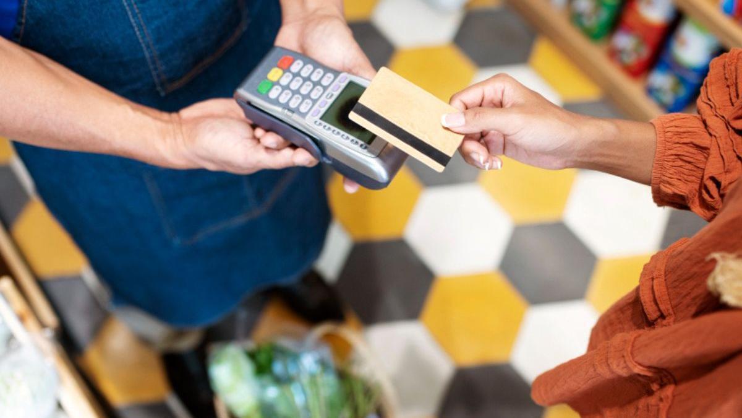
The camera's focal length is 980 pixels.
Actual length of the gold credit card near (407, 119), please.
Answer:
0.084 meters.
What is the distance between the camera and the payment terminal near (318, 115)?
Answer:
0.823 meters.
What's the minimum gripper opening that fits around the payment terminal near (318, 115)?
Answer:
0.075 meters.
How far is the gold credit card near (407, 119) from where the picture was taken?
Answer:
0.756 meters.
